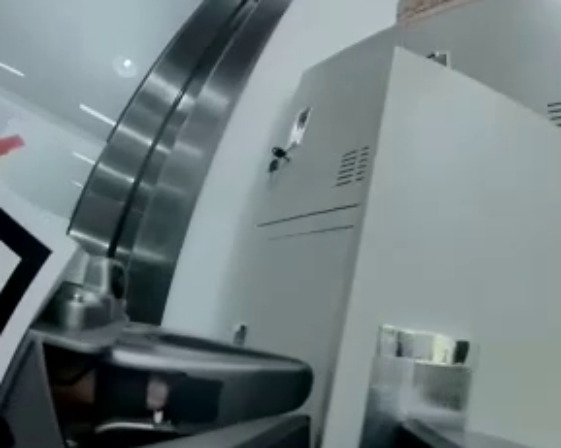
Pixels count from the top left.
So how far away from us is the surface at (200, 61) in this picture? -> 31.7 inches
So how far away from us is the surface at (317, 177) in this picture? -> 18.7 inches
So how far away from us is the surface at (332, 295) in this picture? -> 13.4 inches
